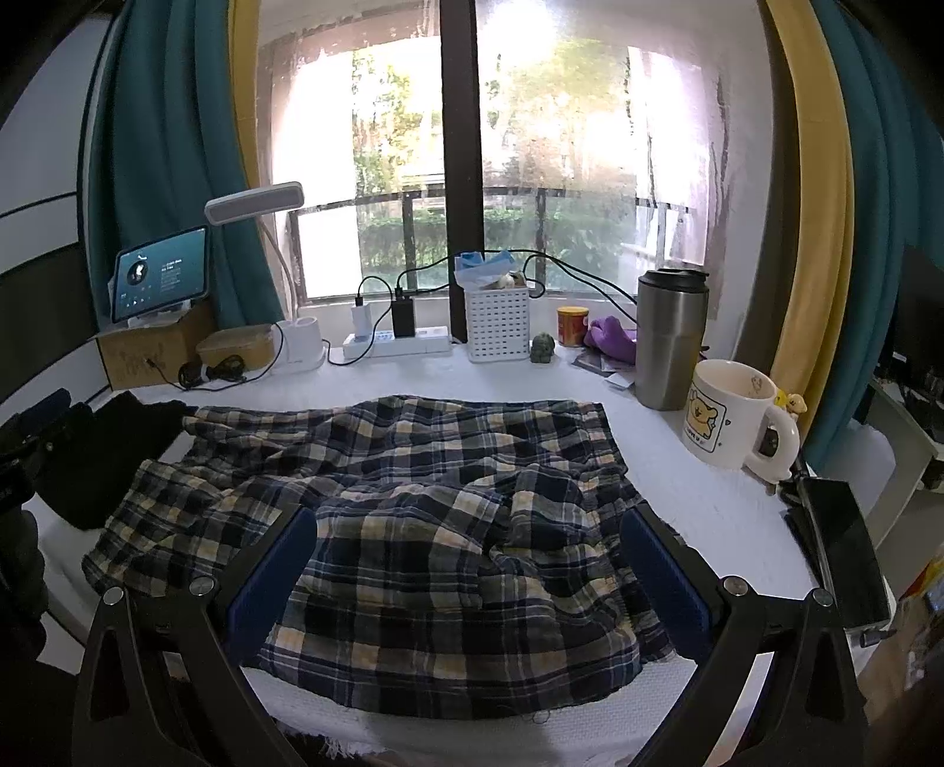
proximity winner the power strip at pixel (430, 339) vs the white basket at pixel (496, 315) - the white basket
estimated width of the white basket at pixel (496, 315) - 0.09 m
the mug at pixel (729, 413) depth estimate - 0.27 m
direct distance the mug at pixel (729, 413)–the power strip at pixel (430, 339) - 0.47 m
